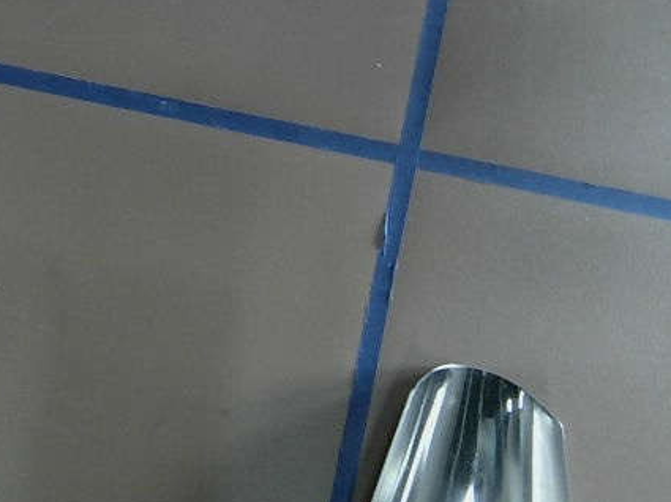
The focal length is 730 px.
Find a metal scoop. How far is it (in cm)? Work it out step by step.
Location: (472, 477)
Endpoints: (387, 457), (564, 457)
Apparent size = 564 − 387 = 177 px
True size ≈ 8.3 cm
Distance from the camera = focal length × true size / apparent size = 730 × 8.3 / 177 = 34.2 cm
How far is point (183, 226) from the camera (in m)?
0.357
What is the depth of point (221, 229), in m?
0.357
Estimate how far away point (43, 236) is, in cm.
35.8
